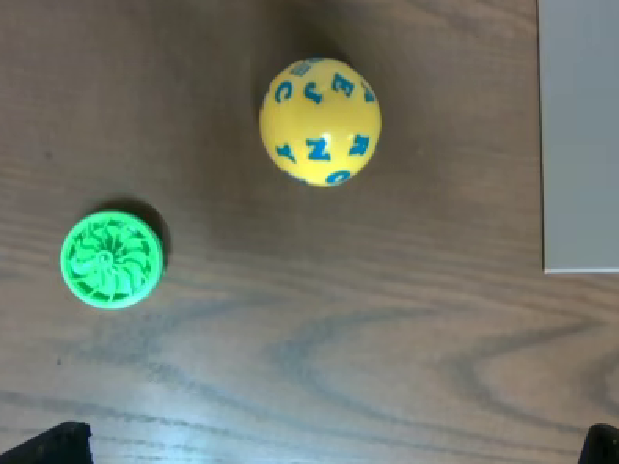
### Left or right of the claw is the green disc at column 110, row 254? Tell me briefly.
To reach the green disc at column 110, row 254, the hand has to go left.

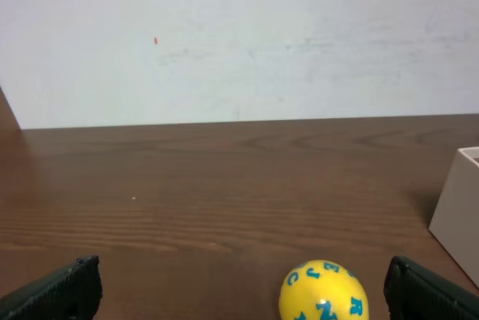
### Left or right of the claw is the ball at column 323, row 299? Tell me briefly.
To reach the ball at column 323, row 299, the hand has to go right.

